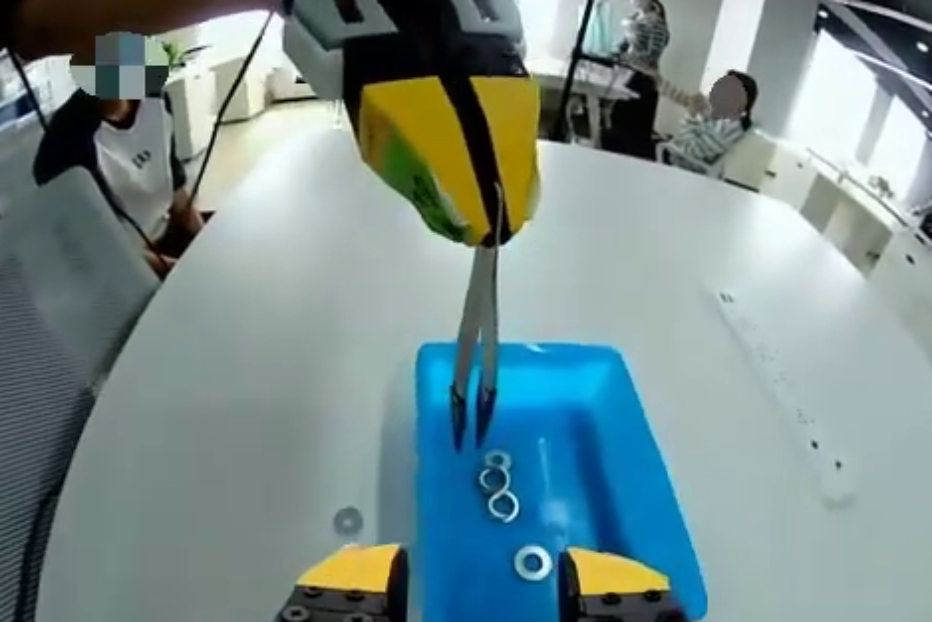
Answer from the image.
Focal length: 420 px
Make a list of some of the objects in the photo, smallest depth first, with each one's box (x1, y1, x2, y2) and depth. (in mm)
metal washer: [334, 507, 364, 535]; 205 mm
metal washer: [487, 491, 521, 525]; 223 mm
metal washer: [477, 465, 511, 495]; 234 mm
white power strip: [715, 290, 854, 507]; 275 mm
white cabinet: [167, 64, 215, 161]; 1998 mm
white cabinet: [759, 145, 845, 233]; 2212 mm
white cabinet: [719, 129, 777, 193]; 2805 mm
white cabinet: [213, 56, 270, 123]; 2908 mm
white cabinet: [268, 62, 316, 101]; 3274 mm

